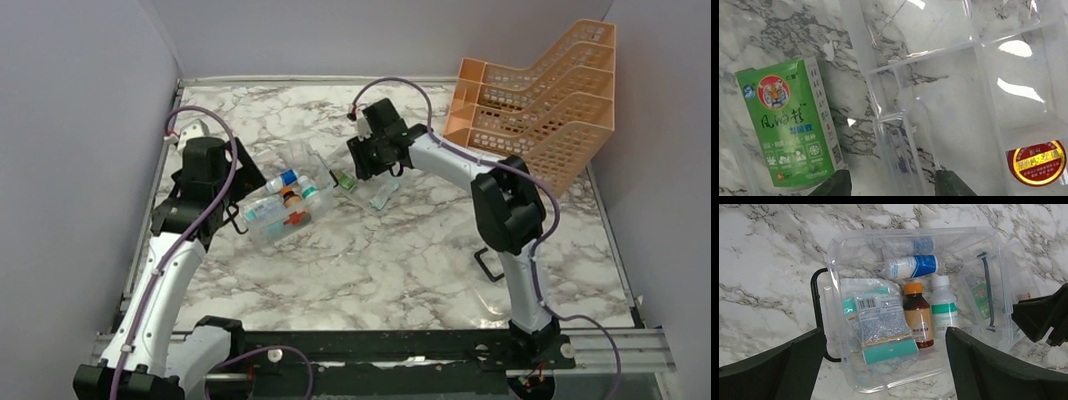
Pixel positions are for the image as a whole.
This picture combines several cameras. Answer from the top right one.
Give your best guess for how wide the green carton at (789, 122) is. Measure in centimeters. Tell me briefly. Close to 3.4 centimetres.
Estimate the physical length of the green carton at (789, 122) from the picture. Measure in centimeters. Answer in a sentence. That's around 5.7 centimetres.
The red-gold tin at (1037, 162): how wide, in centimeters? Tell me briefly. About 2.5 centimetres.
